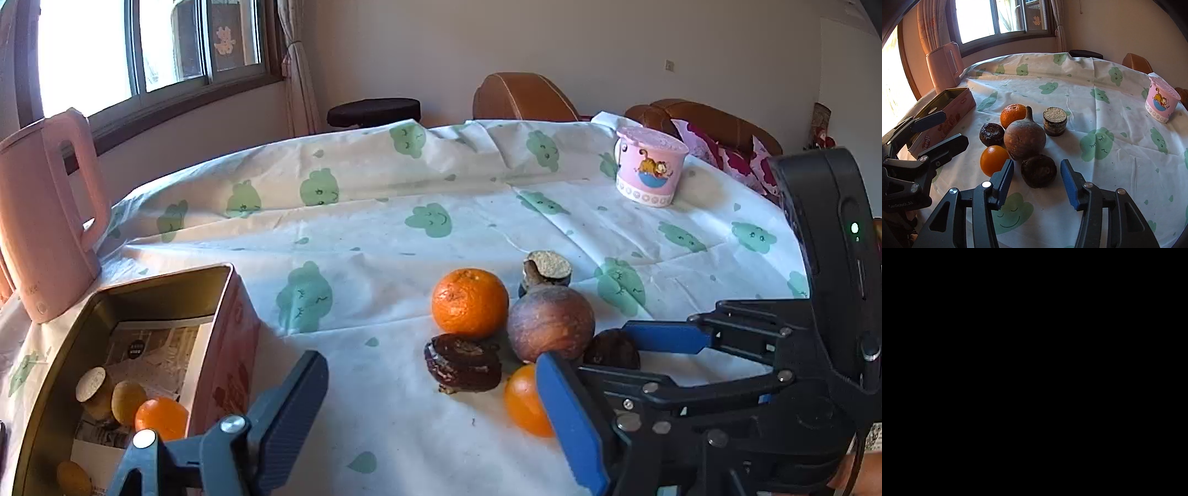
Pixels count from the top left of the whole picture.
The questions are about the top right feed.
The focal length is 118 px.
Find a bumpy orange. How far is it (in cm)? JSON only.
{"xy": [1013, 115], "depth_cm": 16.0}
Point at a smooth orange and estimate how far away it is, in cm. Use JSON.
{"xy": [992, 160], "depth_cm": 11.6}
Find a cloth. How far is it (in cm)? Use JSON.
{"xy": [1072, 95], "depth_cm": 23.7}
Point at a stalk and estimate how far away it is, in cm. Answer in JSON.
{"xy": [1028, 113], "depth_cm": 14.0}
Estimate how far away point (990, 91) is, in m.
0.279
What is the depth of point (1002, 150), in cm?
12.5
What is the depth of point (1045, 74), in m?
0.314
